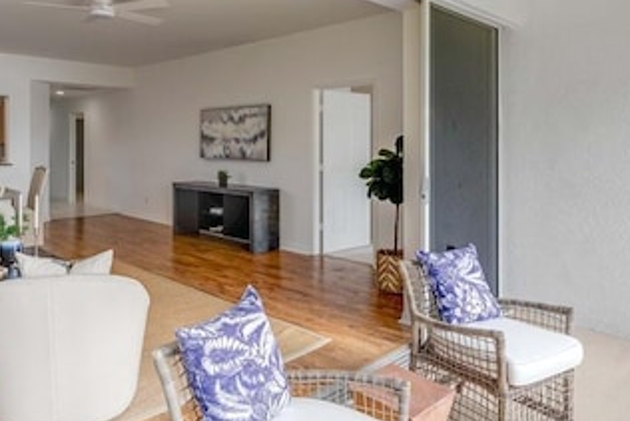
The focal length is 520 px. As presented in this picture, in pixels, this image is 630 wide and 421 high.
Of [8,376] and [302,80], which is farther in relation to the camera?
[302,80]

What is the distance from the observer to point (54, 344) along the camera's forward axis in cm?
214

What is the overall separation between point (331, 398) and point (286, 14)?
351cm

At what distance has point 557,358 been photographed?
2.30 m

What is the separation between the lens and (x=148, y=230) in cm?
713

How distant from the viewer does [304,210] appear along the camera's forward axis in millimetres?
5894

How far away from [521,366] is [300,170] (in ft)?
13.0

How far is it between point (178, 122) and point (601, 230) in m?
5.43

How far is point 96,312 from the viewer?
7.16 ft

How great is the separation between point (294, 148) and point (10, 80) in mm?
3941

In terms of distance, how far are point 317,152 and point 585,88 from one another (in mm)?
2733

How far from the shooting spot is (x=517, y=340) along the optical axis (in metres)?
2.36

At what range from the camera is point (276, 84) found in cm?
592

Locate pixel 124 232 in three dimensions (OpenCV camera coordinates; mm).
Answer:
(-2636, 270, 6946)

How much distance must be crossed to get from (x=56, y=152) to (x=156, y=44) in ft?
17.7

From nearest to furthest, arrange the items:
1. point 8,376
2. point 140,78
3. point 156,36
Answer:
point 8,376 < point 156,36 < point 140,78

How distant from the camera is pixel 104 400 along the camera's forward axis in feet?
7.70

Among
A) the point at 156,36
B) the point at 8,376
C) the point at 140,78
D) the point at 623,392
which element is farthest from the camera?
the point at 140,78

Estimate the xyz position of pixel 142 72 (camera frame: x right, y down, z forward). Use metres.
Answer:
(-2.75, -2.20, 7.75)

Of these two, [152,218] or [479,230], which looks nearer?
[479,230]

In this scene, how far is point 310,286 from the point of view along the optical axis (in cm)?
469

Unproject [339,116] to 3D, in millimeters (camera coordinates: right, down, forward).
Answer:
(265, -1126, 6000)

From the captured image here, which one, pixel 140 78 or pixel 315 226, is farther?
pixel 140 78
